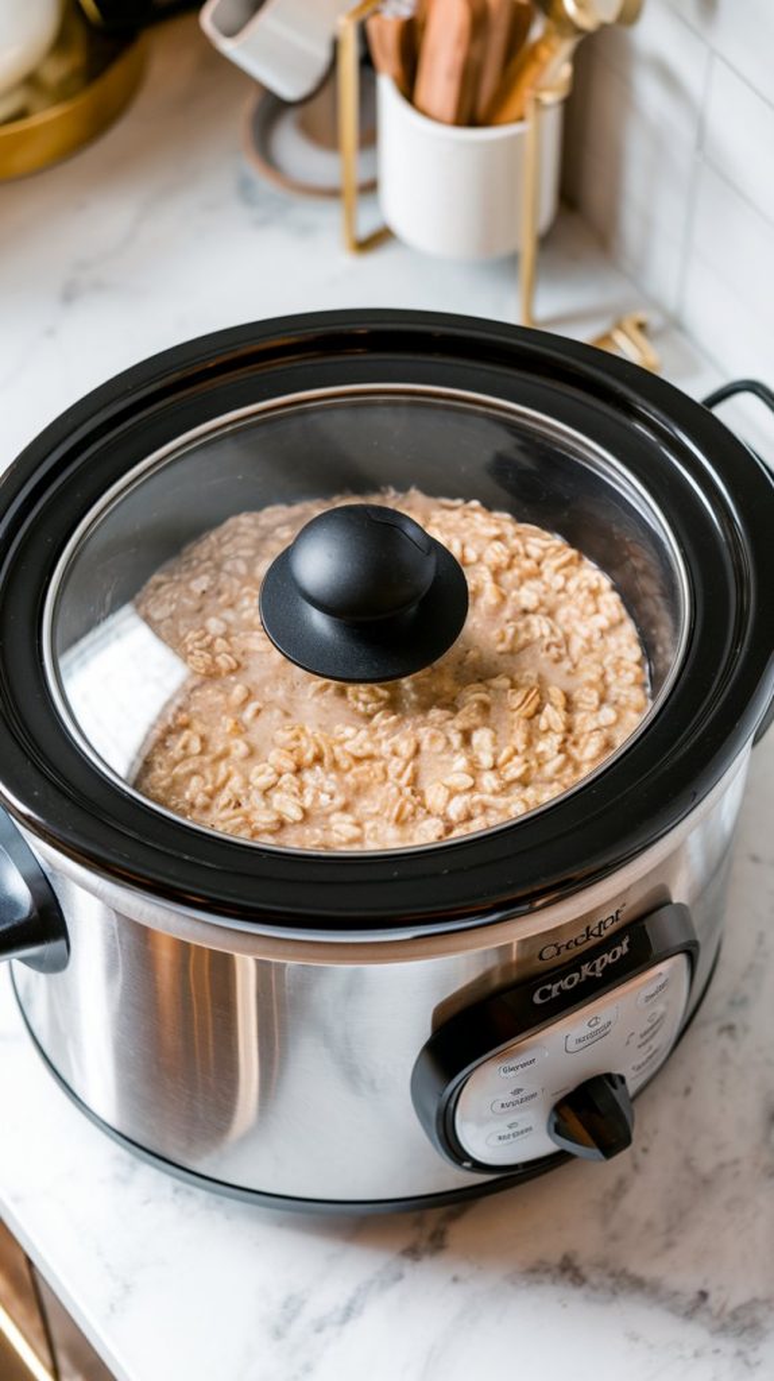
Which would the camera see as farther away: the white ceramic utensil holder or the glass lid? -> I'd go with the white ceramic utensil holder.
Tell me if the glass lid is wider than 110 mm. -> yes
Range to the black control panel? -> I'd say 1118 mm.
How wide does the black lid knob measure? -> It measures about 83 mm.
Quick check: width of the white ceramic utensil holder? -> Probably around 100 mm.
Find the real distance, not the image one, between the black lid knob at (363, 595) and the glass lid at (364, 622). -> Somewhere around 20 mm.
